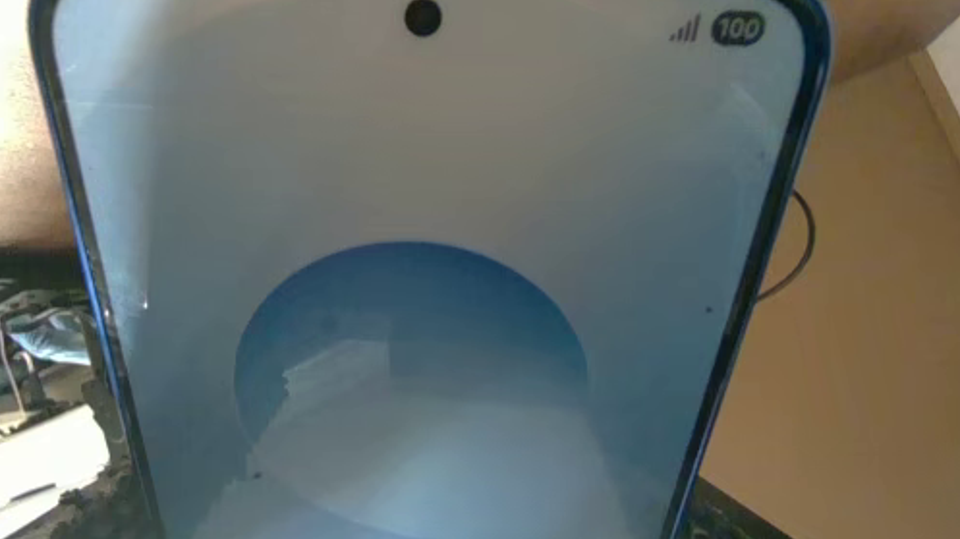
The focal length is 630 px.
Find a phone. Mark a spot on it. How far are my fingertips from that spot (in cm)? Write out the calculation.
Where the fingertips would meet: pixel (415, 503), depth ≈ 9.5 cm
Phone: pixel (427, 163), depth ≈ 6.4 cm
Forward = object depth - fingertip depth = 6.4 - 9.5 = -3.1 cm
Right of the fingertips ≈ 0.2 cm
Down from the fingertips ≈ -4.6 cm
Straight-line distance = √(forward² + right² + down²) = √((-3.1)² + 0.2² + (-4.6)²) = 5.6 cm
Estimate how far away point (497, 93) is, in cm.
6.0
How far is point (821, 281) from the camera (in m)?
0.789
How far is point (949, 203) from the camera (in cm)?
74.3
